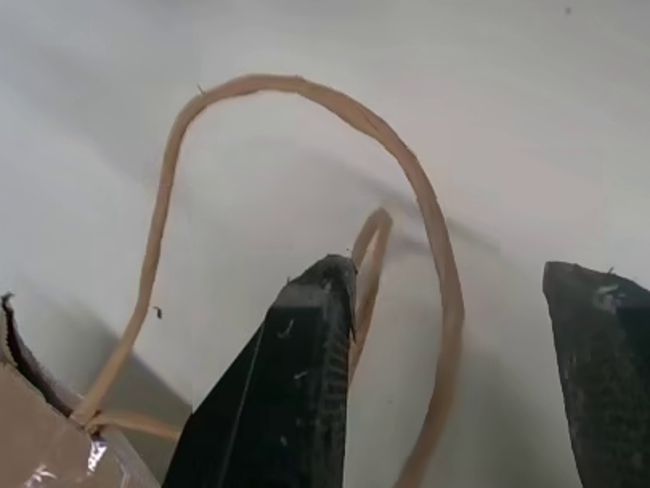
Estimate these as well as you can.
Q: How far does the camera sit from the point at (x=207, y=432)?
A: Somewhere near 3 inches.
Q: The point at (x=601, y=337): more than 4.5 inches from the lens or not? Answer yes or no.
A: No
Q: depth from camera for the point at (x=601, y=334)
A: 3 inches.
